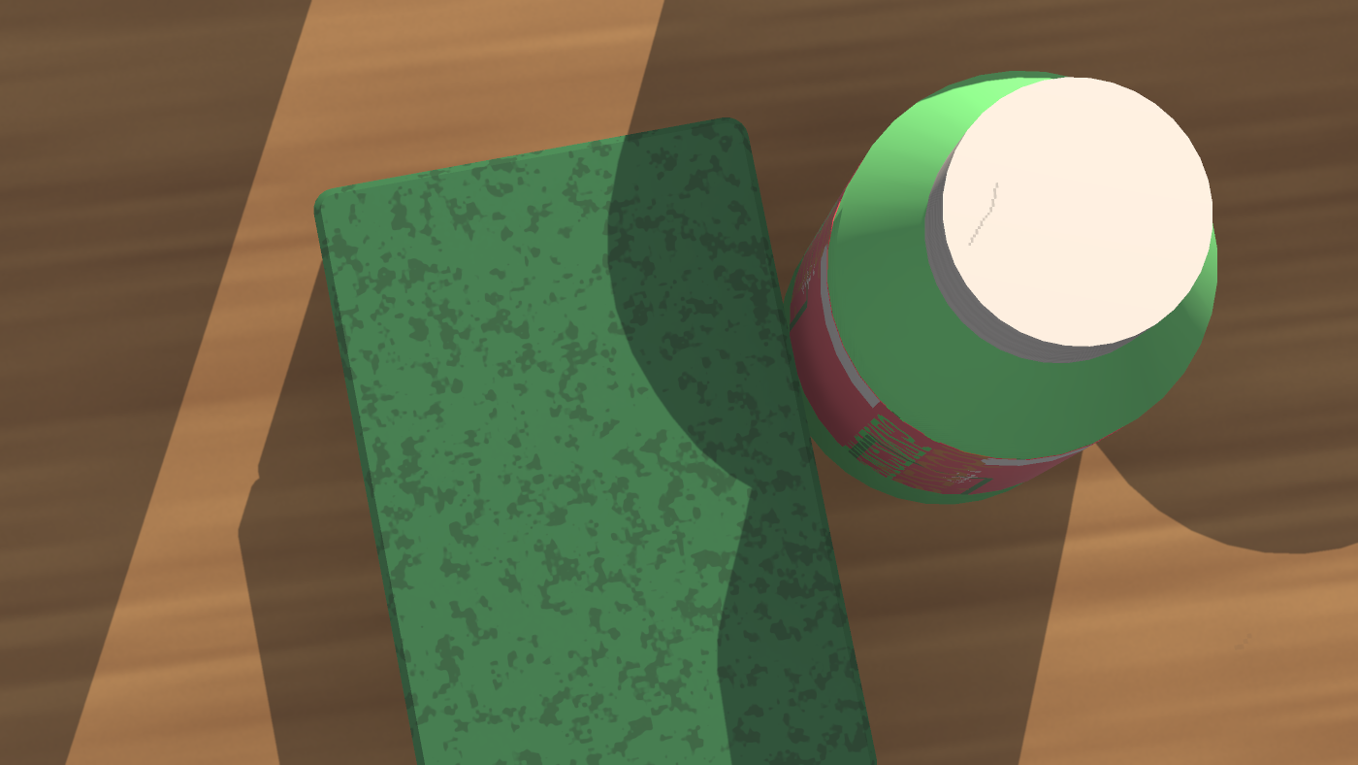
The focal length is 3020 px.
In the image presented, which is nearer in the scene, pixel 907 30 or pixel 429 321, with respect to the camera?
pixel 429 321

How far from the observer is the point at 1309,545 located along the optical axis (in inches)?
16.82

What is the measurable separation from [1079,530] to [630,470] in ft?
0.238

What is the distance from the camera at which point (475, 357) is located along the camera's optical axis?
390 mm

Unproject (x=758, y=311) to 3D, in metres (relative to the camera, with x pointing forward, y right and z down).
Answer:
(0.393, 0.010, -0.009)

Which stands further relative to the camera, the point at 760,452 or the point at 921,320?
the point at 760,452

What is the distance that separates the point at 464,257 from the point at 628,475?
0.035 metres

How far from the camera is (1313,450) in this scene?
0.429m

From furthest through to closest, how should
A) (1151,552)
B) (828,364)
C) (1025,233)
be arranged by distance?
(1151,552)
(828,364)
(1025,233)

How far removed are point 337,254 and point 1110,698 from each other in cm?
12.5

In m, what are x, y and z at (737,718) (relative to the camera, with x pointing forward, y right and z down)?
(0.386, 0.007, 0.043)

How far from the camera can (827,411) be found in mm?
400

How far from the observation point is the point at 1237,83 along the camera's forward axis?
0.436 m

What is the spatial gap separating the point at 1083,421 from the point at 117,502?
14.0cm

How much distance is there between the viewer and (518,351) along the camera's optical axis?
39.0 cm

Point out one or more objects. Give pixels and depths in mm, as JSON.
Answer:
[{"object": "bottle", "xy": [1002, 284], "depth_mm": 329}]

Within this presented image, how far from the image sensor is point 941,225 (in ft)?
1.087

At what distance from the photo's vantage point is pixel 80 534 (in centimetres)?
41.5
